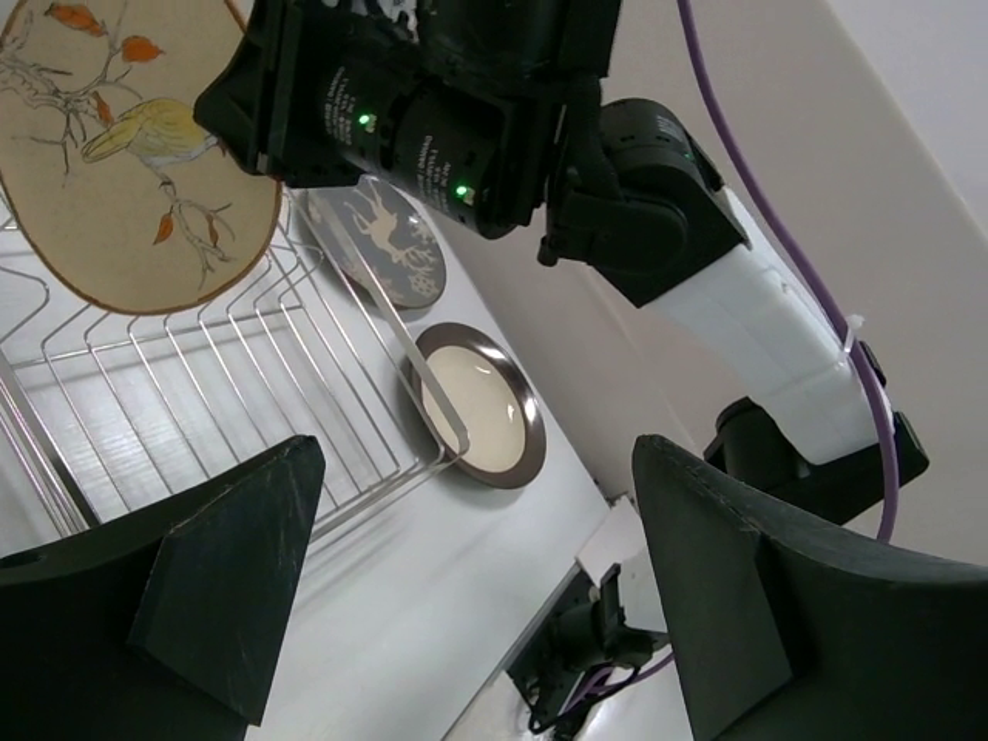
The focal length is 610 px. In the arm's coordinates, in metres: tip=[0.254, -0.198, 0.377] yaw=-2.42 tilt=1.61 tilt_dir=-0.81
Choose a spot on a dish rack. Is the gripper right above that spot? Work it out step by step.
Dish rack: pixel (125, 409)
Where the gripper would land: (56, 719)
Gap right in the image ≈ -0.044 m (as if seen from straight overhead; perspective puts the point's pixel right of the landing spot)
Gap up in the image ≈ 0.203 m
Image right, in the arm's axes = (cos(yaw), sin(yaw)) = (cos(-2.42), sin(-2.42)) = (-0.751, -0.661)
Image up, in the arm's axes = (-sin(yaw), cos(yaw)) = (0.661, -0.751)
Move = gap right · image right + gap up · image up = -0.044 · (-0.751, -0.661) + 0.203 · (0.661, -0.751) = (0.167, -0.123) m
Goal = tip + move = (0.254, -0.198) + (0.167, -0.123) = (0.421, -0.321) m
Length of the move = √(0.167² + (-0.123)²) = 0.207 m
Lined up (within 0.02 m)? 0.207 ≥ 0.02, so no
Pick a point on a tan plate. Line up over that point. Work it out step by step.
Tan plate: pixel (131, 204)
Where the gripper would land: (56, 719)
Gap right in the image ≈ -0.105 m (as if seen from straight overhead; perspective puts the point's pixel right of the landing spot)
Gap up in the image ≈ 0.224 m
Image right, in the arm's axes = (cos(yaw), sin(yaw)) = (cos(-2.42), sin(-2.42)) = (-0.751, -0.661)
Image up, in the arm's axes = (-sin(yaw), cos(yaw)) = (0.661, -0.751)
Move = gap right · image right + gap up · image up = -0.105 · (-0.751, -0.661) + 0.224 · (0.661, -0.751) = (0.227, -0.099) m
Goal = tip + move = (0.254, -0.198) + (0.227, -0.099) = (0.481, -0.297) m
Length of the move = √(0.227² + (-0.099)²) = 0.248 m
Lined up before moving (within 0.02 m)? 0.248 ≥ 0.02, so no
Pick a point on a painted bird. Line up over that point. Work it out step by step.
Painted bird: pixel (159, 131)
Where the gripper would land: (56, 719)
Gap right in the image ≈ -0.111 m (as if seen from straight overhead; perspective puts the point's pixel right of the landing spot)
Gap up in the image ≈ 0.246 m
Image right, in the arm's axes = (cos(yaw), sin(yaw)) = (cos(-2.42), sin(-2.42)) = (-0.751, -0.661)
Image up, in the arm's axes = (-sin(yaw), cos(yaw)) = (0.661, -0.751)
Move = gap right · image right + gap up · image up = -0.111 · (-0.751, -0.661) + 0.246 · (0.661, -0.751) = (0.246, -0.111) m
Goal = tip + move = (0.254, -0.198) + (0.246, -0.111) = (0.500, -0.309) m
Length of the move = √(0.246² + (-0.111)²) = 0.270 m
Lined up before moving (within 0.02 m)? 0.270 ≥ 0.02, so no
